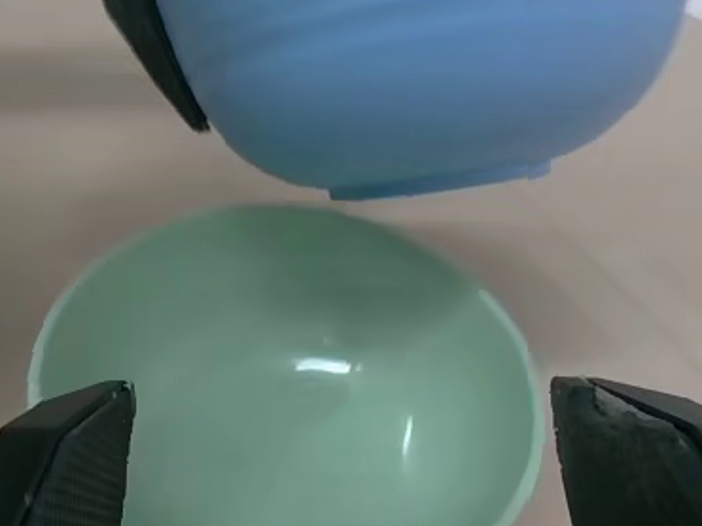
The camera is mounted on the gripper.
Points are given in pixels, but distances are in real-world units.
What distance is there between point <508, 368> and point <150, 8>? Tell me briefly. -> That's roughly 147 mm.
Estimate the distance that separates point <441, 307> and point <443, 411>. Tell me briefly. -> Close to 34 mm.
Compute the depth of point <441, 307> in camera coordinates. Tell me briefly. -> Roughly 247 mm.
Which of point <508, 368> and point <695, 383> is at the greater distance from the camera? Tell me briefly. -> Point <695, 383> is the more distant one.
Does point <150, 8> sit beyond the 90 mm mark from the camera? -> yes
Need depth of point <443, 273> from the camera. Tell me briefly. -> The camera is 244 mm from point <443, 273>.
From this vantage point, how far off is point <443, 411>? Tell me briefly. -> Close to 244 mm.
